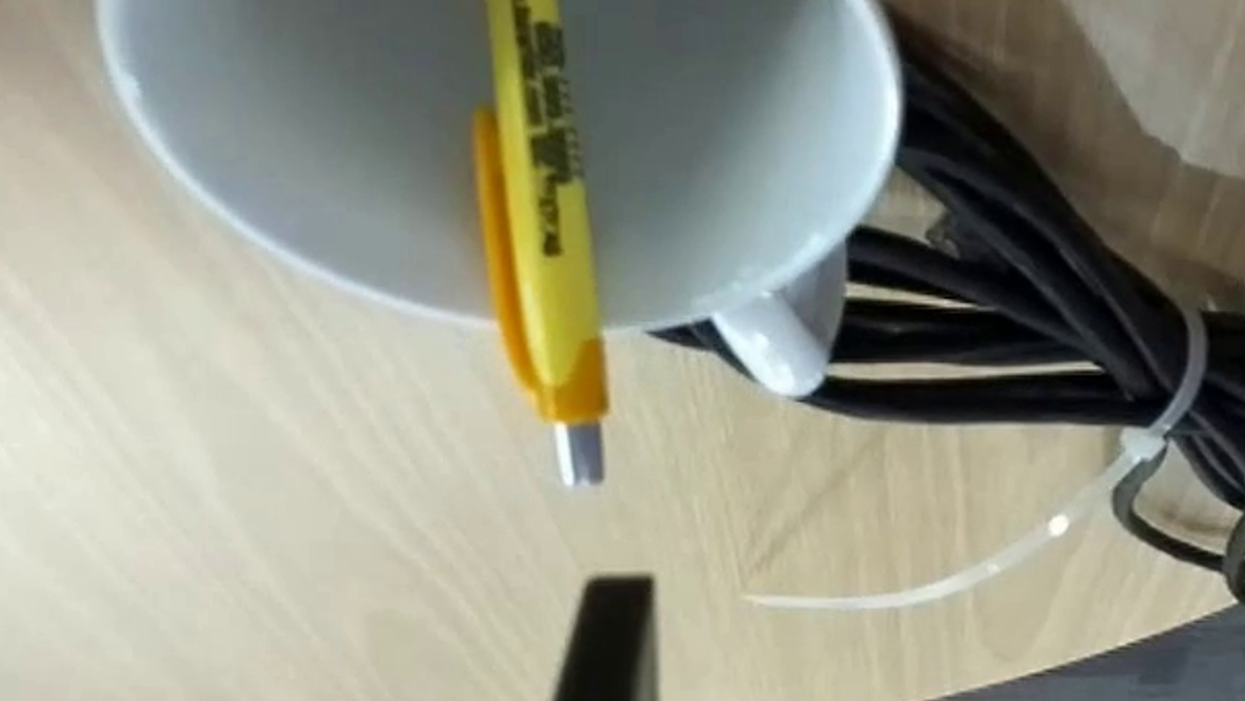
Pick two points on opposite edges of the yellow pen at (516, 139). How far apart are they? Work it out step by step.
Physical size: about 1.4 cm
Edge pixels: (476, 144), (576, 132)
Size in pixels = sqrt((576 - 476)^2 + (144 - 132)^2) = 101 px
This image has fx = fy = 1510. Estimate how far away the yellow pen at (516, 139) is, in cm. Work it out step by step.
Distance = focal length * physical size / size in pixels = 1510 * 1.4 / 101 = 20.9 cm
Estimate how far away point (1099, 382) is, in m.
0.332
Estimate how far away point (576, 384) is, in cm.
20.8
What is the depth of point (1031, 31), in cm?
28.8
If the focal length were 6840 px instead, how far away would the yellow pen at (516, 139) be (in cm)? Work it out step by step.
Distance = focal length * physical size / size in pixels = 6840 * 1.4 / 101 = 94.8 cm
